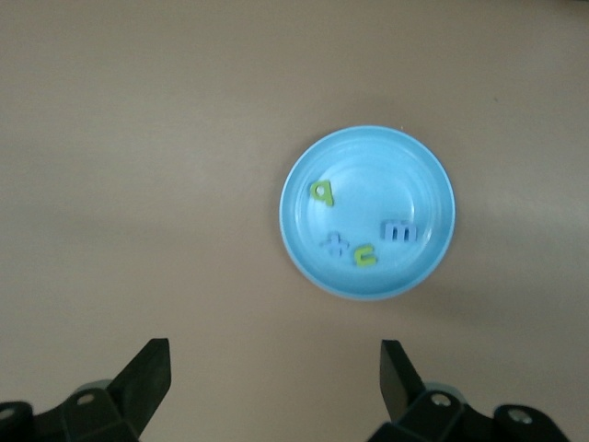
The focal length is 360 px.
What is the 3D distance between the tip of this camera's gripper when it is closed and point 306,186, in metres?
0.287

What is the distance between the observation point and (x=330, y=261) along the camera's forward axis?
43.8 cm

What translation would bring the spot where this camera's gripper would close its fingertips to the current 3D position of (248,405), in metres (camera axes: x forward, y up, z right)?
(0.315, -0.182, -0.056)

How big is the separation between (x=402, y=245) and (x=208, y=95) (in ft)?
0.991

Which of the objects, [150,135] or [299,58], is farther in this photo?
[150,135]

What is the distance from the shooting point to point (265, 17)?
42.7 cm

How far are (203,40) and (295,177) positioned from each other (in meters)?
0.207

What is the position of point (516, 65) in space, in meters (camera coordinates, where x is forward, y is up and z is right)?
(0.403, 0.181, 0.250)

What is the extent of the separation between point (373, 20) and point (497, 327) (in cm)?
39.7

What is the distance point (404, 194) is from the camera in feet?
1.391

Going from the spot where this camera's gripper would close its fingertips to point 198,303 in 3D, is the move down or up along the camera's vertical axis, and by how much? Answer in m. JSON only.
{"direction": "down", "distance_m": 0.041}

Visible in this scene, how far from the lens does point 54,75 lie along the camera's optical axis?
1.507ft

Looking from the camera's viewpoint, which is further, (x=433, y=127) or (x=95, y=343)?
(x=95, y=343)

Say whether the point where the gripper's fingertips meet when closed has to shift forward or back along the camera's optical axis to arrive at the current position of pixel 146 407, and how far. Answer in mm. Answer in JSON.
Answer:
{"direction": "back", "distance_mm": 37}

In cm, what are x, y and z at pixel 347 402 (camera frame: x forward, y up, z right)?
(46.4, -23.3, 6.5)

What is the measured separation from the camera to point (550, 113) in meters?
0.404

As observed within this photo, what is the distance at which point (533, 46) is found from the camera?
15.73 inches

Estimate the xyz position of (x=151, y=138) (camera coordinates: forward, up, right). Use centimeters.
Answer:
(45.5, 11.1, -18.7)

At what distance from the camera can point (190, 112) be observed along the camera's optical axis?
17.59 inches

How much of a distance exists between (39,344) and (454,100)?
639 millimetres

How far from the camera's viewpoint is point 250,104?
0.438 meters

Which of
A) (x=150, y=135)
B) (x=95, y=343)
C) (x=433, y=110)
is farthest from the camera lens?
(x=95, y=343)

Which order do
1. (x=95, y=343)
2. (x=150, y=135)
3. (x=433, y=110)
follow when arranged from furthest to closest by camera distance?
(x=95, y=343)
(x=150, y=135)
(x=433, y=110)

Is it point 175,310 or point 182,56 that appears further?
point 175,310

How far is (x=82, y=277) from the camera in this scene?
484 mm

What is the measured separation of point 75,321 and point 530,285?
59.7 centimetres

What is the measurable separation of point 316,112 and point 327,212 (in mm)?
121
